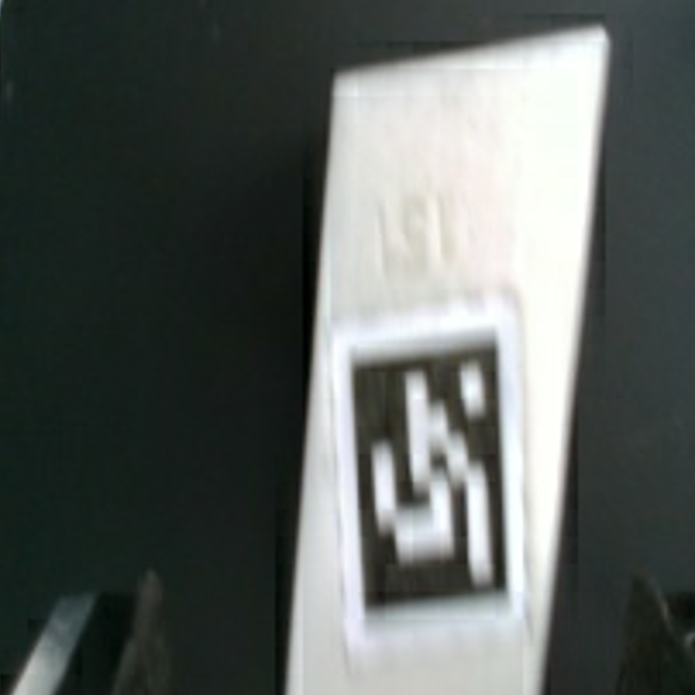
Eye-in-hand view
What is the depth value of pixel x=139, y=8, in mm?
103 mm
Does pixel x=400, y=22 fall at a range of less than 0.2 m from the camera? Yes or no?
yes
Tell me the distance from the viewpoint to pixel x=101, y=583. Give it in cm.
11.2 cm
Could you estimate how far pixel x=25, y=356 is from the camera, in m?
0.109 m
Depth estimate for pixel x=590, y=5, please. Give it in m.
0.102 m
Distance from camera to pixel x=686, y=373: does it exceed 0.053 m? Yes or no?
yes
